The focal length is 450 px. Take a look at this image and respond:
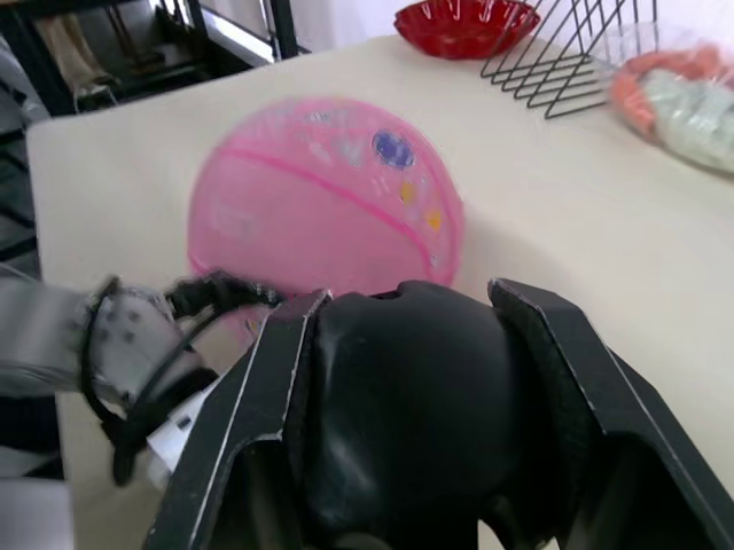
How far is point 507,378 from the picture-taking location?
0.07 m

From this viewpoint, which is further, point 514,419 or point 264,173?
point 264,173

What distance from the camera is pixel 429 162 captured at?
0.855 feet

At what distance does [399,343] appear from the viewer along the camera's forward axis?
0.07 meters

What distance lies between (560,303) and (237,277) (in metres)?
0.19

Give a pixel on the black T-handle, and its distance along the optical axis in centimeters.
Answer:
(401, 401), 6.3 centimeters

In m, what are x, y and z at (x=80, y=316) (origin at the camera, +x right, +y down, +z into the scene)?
(-0.156, 0.025, 0.243)

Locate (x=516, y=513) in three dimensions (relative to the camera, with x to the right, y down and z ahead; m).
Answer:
(0.021, 0.033, 0.061)

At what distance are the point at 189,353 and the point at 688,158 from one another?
51.5 cm

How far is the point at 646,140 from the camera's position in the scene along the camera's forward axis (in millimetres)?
508

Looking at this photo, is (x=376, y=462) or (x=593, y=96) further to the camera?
(x=593, y=96)

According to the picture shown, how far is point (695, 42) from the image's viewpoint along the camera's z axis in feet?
1.74

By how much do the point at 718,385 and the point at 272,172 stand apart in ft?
1.03

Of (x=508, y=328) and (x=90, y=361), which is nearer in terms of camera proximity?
(x=508, y=328)

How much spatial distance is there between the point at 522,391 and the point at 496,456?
0.036 ft

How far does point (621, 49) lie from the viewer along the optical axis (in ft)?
1.85

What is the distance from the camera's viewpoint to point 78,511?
26.6 cm

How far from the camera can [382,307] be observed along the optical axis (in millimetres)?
76
